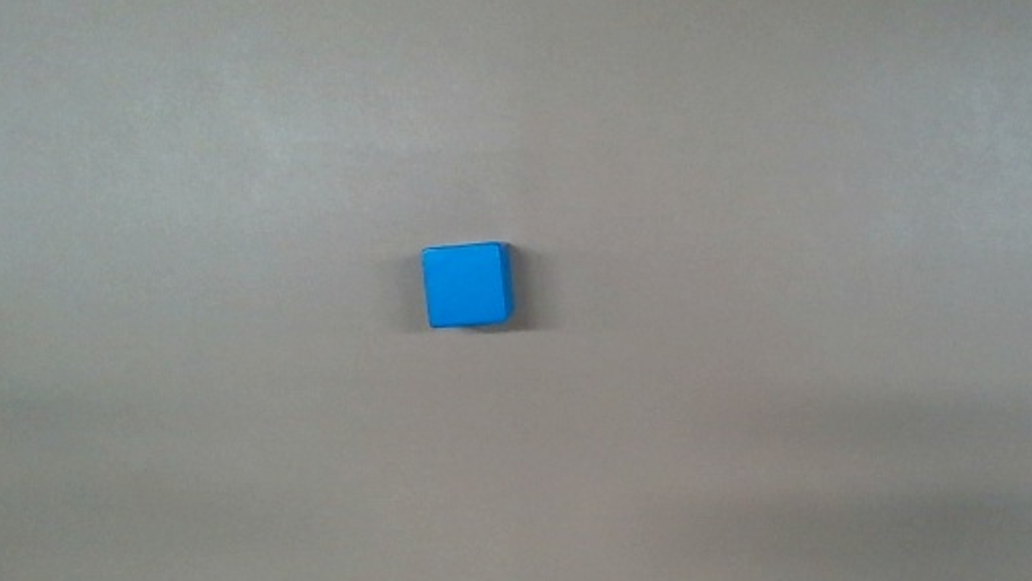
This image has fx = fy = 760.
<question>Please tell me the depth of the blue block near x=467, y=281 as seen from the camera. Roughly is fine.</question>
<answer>47 centimeters</answer>
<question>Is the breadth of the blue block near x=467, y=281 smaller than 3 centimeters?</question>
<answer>no</answer>
